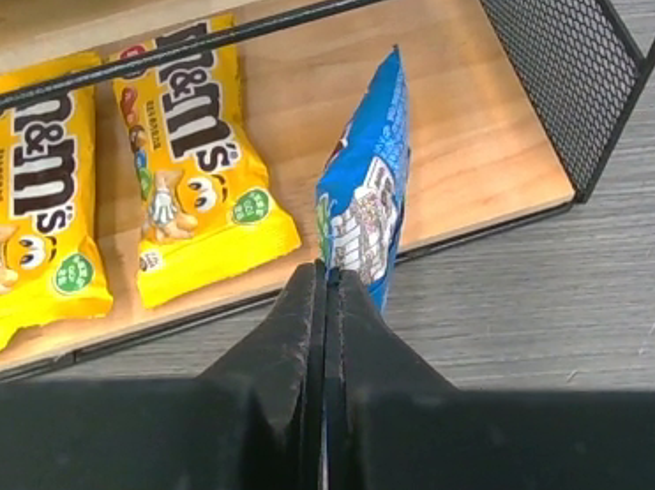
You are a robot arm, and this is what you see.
Give me the range from the camera to the spot at (x=373, y=328).
About 4.2 inches

How far is the spot at (x=41, y=210) from where the picture was taken?
About 10.8 inches

What depth does the camera see the spot at (x=615, y=286) at?
About 10.9 inches

